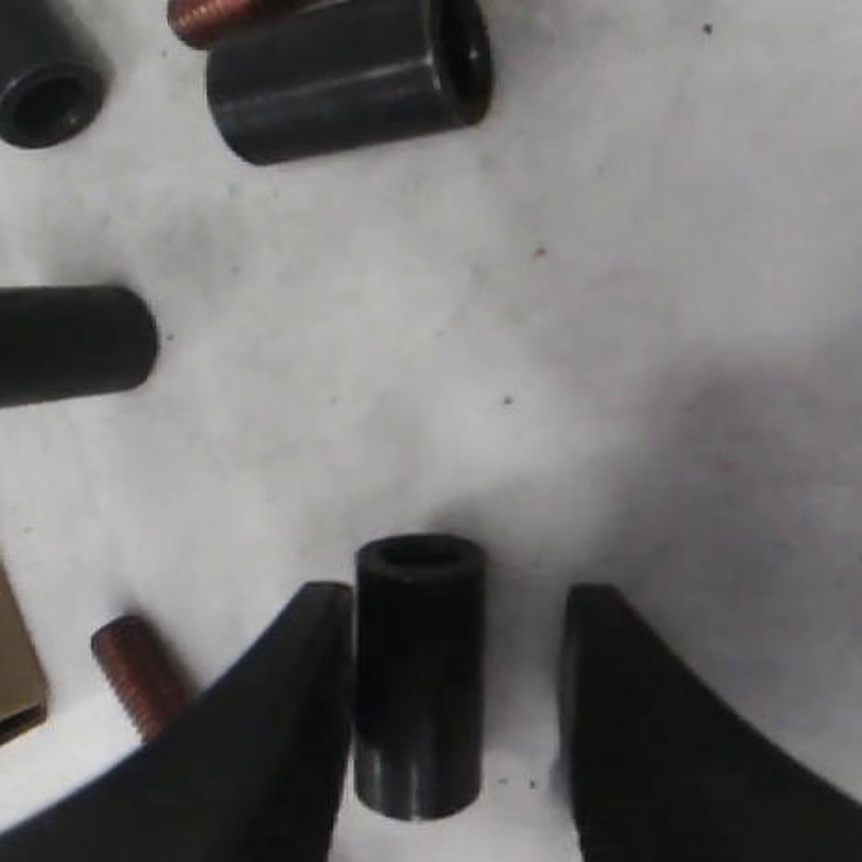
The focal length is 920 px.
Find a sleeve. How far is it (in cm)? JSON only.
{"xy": [421, 680], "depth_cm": 11.4}
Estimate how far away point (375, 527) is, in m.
0.14
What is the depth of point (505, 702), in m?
0.13
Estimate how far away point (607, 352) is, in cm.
11.8
